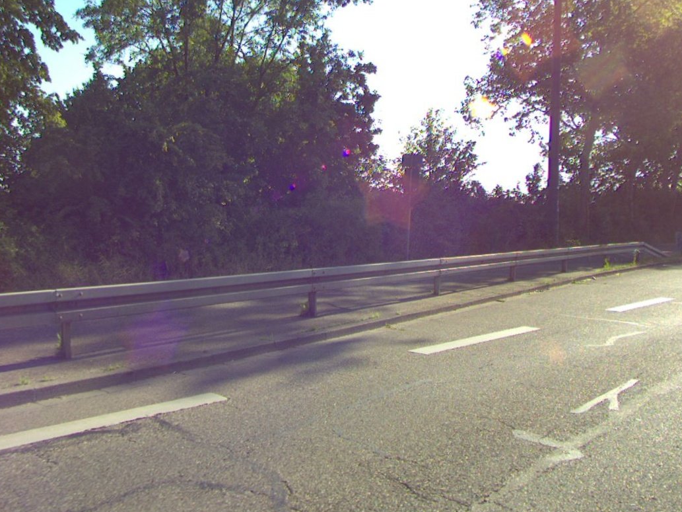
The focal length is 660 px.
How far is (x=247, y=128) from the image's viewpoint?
1872 cm

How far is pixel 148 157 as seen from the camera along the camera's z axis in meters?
13.2

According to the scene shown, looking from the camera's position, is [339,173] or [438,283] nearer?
[438,283]

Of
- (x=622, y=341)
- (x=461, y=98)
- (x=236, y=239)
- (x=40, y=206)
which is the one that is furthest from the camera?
(x=461, y=98)

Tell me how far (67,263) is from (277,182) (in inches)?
483

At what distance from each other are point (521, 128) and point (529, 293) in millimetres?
21597

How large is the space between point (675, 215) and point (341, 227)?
44.8 metres

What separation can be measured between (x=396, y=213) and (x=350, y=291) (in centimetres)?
740

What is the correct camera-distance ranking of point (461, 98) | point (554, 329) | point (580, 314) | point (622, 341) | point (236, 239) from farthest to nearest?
point (461, 98) → point (236, 239) → point (580, 314) → point (554, 329) → point (622, 341)

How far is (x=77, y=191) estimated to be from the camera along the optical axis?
11.6m

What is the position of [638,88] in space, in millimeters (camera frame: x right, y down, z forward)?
(13195, -7375, 31987)

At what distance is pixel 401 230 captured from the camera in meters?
18.7

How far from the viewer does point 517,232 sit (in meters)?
25.8

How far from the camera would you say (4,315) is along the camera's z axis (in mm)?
5324

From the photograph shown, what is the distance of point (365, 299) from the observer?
10981 mm

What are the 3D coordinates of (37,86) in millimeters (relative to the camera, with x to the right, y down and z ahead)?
(-8082, -4354, 16310)

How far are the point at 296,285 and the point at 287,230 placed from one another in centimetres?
589

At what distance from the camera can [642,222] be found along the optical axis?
44.0 metres

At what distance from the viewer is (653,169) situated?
2174 inches

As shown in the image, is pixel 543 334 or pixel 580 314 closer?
pixel 543 334

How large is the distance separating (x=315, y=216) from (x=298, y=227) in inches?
31.0

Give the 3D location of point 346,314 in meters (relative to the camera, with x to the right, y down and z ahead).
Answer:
(0.06, 0.79, 9.45)

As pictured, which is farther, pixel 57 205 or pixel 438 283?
pixel 438 283
